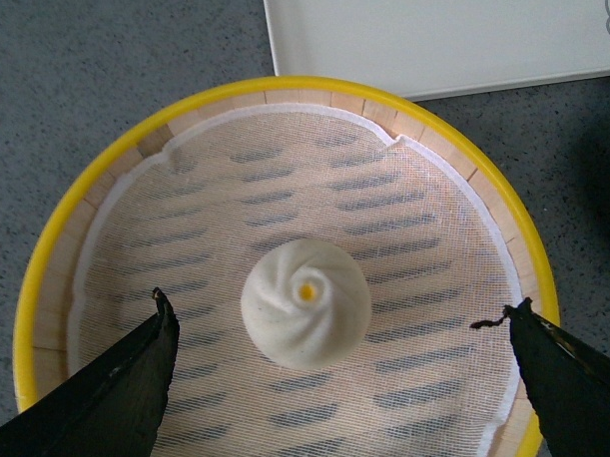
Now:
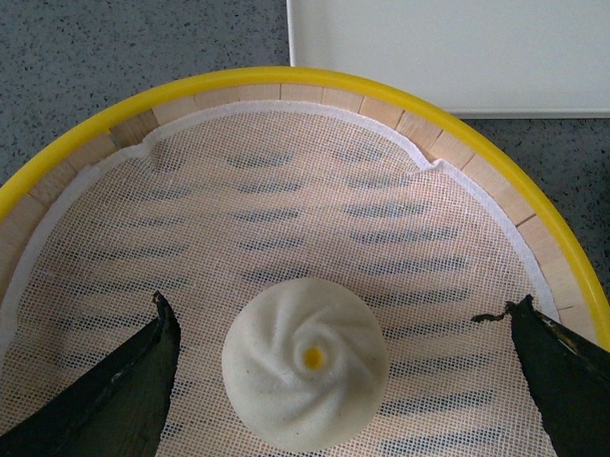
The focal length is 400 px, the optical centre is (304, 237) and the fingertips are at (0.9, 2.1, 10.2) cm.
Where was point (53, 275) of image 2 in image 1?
[106, 261]
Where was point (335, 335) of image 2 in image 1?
[322, 275]
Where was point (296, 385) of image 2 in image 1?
[296, 313]
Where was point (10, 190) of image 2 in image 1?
[67, 200]
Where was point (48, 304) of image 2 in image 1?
[105, 284]
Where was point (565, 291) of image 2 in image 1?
[508, 227]
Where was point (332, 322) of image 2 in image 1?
[319, 266]
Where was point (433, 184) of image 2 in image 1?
[400, 156]
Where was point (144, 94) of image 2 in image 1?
[157, 114]
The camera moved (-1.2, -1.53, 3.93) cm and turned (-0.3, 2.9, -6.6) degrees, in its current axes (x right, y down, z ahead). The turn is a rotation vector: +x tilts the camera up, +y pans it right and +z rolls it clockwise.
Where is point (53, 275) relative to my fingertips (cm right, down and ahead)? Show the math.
Same point in image 1: (106, 261)
Lens distortion: small
Without the rotation = (106, 261) rotated by (0.3, -2.9, 6.6) degrees = (79, 235)
Disparity in y = 235 - 275 = -40 px
Pixels from centre = 235 - 237 = -2 px
Depth = (focal length * move down - pixels from centre * move ahead) / disparity = (400 * (-1.53) - (-2) * 3.93) / (-40) = (-612 - (-7.86)) / (-40) = -604.14 / (-40) = 15.1 cm
Right of the camera = (x - centre x) * depth / focal length = (53 - 304) * 15.1 / 400 = -9.5 cm
Down from the camera = (y - centre y) * depth / focal length = (275 - 237) * 15.1 / 400 = 1.4 cm
Offset = (right, down, depth) - fingertips = (-9.5, 1.4, 15.1) - (0.9, 2.1, 10.2) = (-10.4, -0.7, 4.9) cm
Would the fingertips close on that exact spot? no
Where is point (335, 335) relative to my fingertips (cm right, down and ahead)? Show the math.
Same point in image 1: (322, 275)
Lens distortion: small
Without the rotation = (322, 275) rotated by (0.3, -2.9, 6.6) degrees = (297, 274)
Disparity in y = 274 - 335 = -61 px
Pixels from centre = 274 - 237 = 37 px
Depth = (focal length * move down - pixels from centre * move ahead) / disparity = (400 * (-1.53) - 37 * 3.93) / (-61) = (-612 - 145.41) / (-61) = -757.41 / (-61) = 12.4 cm
Right of the camera = (x - centre x) * depth / focal length = (335 - 304) * 12.4 / 400 = 1.0 cm
Down from the camera = (y - centre y) * depth / focal length = (335 - 237) * 12.4 / 400 = 3.0 cm
Offset = (right, down, depth) - fingertips = (1.0, 3.0, 12.4) - (0.9, 2.1, 10.2) = (0.1, 0.9, 2.2) cm
Would the fingertips close on that exact spot? no
